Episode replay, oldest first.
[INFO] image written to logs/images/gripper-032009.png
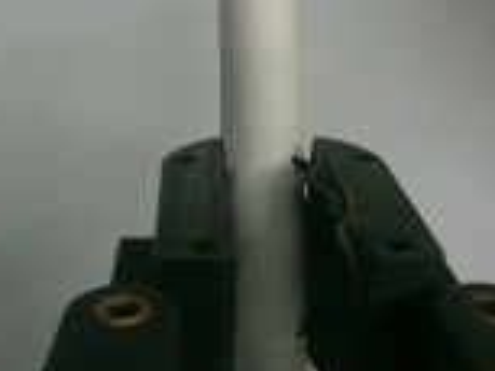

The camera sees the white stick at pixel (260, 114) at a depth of 9.1cm.
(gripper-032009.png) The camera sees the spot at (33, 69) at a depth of 18.6cm.
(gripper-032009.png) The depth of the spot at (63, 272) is 16.1cm.
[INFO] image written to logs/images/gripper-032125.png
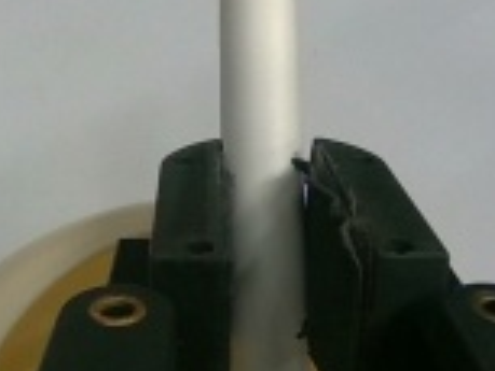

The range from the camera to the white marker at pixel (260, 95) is 9.5cm.
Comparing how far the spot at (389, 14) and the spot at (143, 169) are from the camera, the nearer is the spot at (143, 169).
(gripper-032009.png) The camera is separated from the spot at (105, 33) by 19.8cm.
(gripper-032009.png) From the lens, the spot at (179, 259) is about 7.4cm away.
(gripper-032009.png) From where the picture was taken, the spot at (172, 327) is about 6.7cm away.
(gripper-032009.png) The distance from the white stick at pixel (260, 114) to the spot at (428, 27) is 16.4cm.
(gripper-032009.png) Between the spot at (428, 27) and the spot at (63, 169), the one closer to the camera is the spot at (63, 169).
